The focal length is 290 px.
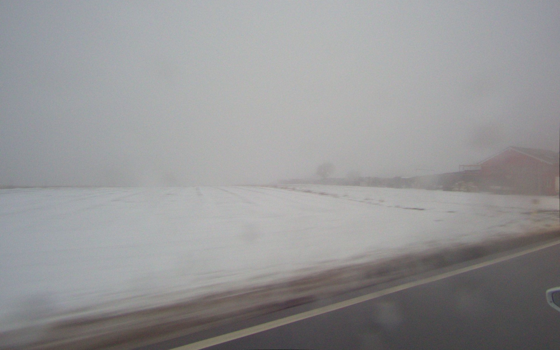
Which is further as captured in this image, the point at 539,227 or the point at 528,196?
the point at 528,196

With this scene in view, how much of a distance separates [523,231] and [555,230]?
1.44 metres

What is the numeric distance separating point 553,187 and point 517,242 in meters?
40.7

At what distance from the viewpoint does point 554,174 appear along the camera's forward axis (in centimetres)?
3600

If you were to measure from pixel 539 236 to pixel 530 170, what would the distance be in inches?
1817

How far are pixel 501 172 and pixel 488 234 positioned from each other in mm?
49889

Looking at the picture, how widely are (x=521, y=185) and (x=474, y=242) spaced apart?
161 ft

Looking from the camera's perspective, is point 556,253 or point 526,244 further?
point 526,244

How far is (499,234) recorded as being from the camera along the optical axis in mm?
7340

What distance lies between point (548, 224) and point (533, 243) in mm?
3589

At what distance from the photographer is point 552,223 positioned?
9488mm

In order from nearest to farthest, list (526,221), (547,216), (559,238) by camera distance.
(559,238) → (526,221) → (547,216)

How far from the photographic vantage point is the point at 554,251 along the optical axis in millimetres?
5899

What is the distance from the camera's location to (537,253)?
578cm

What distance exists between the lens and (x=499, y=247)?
6.45 m

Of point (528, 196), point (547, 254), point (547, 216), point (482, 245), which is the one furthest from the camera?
point (547, 216)

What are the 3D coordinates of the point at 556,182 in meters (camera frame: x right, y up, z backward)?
(34.32, -0.68, -35.88)

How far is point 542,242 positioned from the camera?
6.87 m

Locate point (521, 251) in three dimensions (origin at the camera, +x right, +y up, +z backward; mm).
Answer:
(5002, -1495, -6014)

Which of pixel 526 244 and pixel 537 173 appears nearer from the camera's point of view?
pixel 526 244

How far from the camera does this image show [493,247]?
20.7ft

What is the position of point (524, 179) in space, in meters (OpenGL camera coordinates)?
(36.60, -0.37, -43.41)

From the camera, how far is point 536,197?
9.94 m
